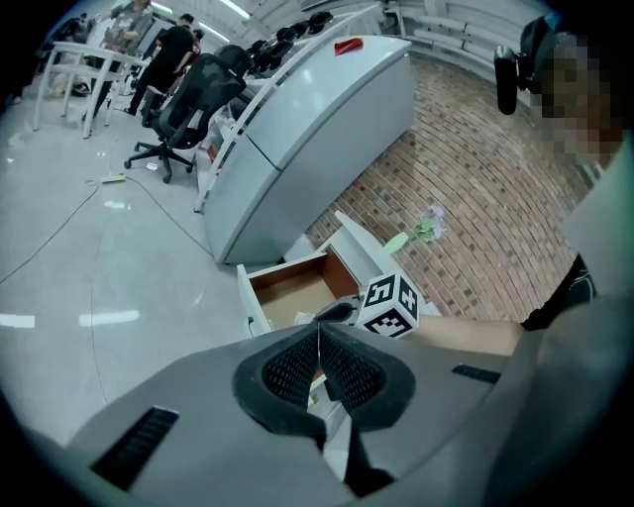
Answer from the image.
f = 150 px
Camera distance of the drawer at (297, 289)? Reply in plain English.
The range from the camera to the drawer at (297, 289) is 49.9 centimetres.
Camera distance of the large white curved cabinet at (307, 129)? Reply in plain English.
The range from the camera to the large white curved cabinet at (307, 129) is 49.3 centimetres.
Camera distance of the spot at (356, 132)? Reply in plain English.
The range from the camera to the spot at (356, 132) is 60.3 centimetres.
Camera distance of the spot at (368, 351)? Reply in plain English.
The range from the camera to the spot at (368, 351) is 6.4 centimetres.
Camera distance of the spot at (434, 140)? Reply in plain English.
The range from the camera to the spot at (434, 140) is 71.9 centimetres.
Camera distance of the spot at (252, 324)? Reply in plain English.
The range from the camera to the spot at (252, 324) is 31.5 centimetres.
